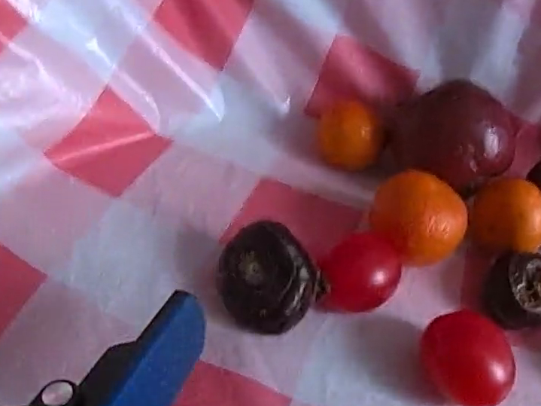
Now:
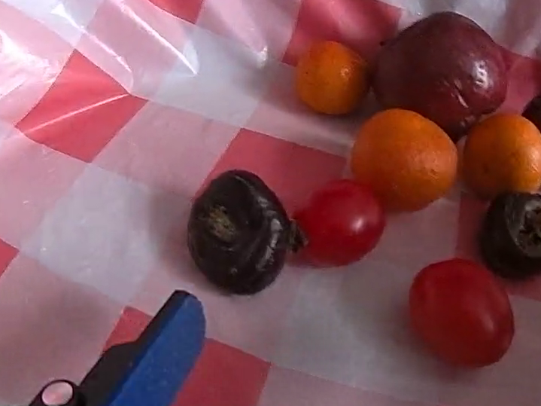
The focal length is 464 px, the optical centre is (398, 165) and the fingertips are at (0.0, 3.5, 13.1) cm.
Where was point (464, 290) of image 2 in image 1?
[470, 338]
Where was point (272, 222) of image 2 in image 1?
[300, 271]
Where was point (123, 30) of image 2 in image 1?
[153, 70]
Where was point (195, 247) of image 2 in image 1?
[223, 287]
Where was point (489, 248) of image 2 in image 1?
[493, 302]
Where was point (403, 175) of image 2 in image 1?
[419, 232]
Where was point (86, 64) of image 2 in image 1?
[116, 100]
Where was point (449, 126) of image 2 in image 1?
[460, 187]
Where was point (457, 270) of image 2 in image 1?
[464, 321]
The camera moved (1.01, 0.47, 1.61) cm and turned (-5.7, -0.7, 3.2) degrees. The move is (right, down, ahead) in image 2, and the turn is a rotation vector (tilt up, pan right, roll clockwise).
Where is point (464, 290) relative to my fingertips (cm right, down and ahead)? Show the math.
Same point in image 1: (470, 338)
Lens distortion: too large to triangulate
Depth ≈ 14.6 cm
Right of the camera ≈ 2.1 cm
Down from the camera ≈ 4.1 cm
Offset = (right, down, depth) − fingertips = (2.1, 4.1, 14.6) − (0.0, 3.5, 13.1) = (2.1, 0.6, 1.5) cm
Is that point where the fingertips would close? maybe
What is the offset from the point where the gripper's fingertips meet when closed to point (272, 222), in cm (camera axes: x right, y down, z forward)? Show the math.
Same point in image 1: (300, 271)
Lens distortion: small
Without the rotation = (300, 271) rotated by (5.7, 0.7, -3.2) degrees = (312, 228)
Parallax in x = 312 − 272 = 40 px
Pixels from centre = 312 − 398 = -86 px
Depth = (focal length × move right − pixels from centre × move ahead) / parallax = (464 × 1.01 − (-86) × 1.61) / 40 = (468.64 − (-138.46)) / 40 = 607.1 / 40 = 15.2 cm
Right of the camera ≈ -4.3 cm
Down from the camera ≈ 1.9 cm
Offset = (right, down, depth) − fingertips = (-4.3, 1.9, 15.2) − (0.0, 3.5, 13.1) = (-4.3, -1.6, 2.1) cm
Is that point where the fingertips would close? no
